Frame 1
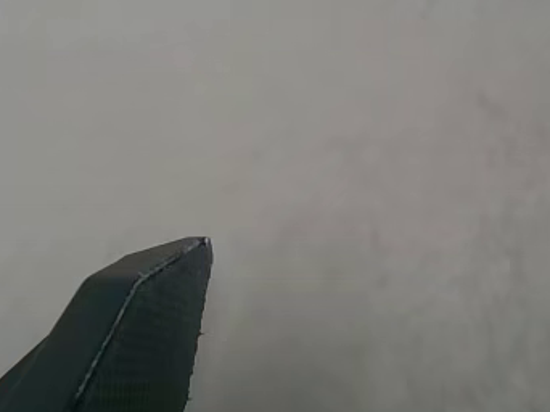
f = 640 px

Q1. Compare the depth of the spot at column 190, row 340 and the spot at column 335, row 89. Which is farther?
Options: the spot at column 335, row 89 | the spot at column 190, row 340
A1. the spot at column 335, row 89

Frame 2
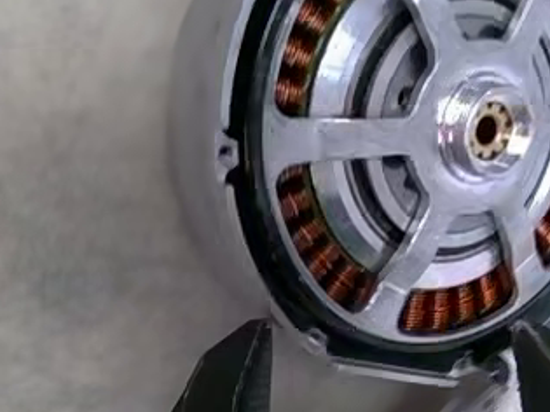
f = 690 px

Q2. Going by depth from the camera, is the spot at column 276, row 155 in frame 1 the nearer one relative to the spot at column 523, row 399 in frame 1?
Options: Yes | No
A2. No

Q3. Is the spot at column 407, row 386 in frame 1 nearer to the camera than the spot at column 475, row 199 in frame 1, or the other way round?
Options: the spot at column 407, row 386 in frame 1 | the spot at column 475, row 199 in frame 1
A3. the spot at column 407, row 386 in frame 1

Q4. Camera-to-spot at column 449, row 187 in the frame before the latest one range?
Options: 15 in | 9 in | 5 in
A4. 5 in

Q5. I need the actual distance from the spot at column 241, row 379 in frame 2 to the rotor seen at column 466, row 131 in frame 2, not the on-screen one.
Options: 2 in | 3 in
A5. 2 in

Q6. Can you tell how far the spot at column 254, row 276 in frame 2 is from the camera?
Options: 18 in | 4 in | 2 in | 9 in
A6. 4 in

